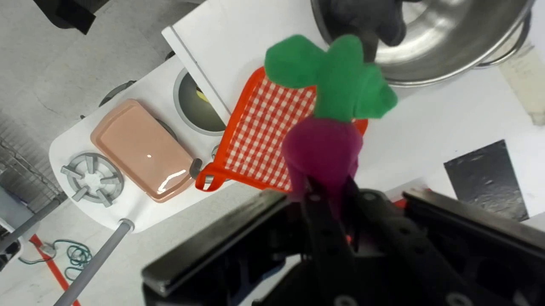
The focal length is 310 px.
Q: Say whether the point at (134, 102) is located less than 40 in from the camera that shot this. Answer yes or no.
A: Yes.
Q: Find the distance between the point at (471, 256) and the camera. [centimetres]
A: 10.4
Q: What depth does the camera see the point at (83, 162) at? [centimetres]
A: 71.4
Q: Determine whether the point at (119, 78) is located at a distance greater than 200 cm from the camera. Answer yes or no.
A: No.
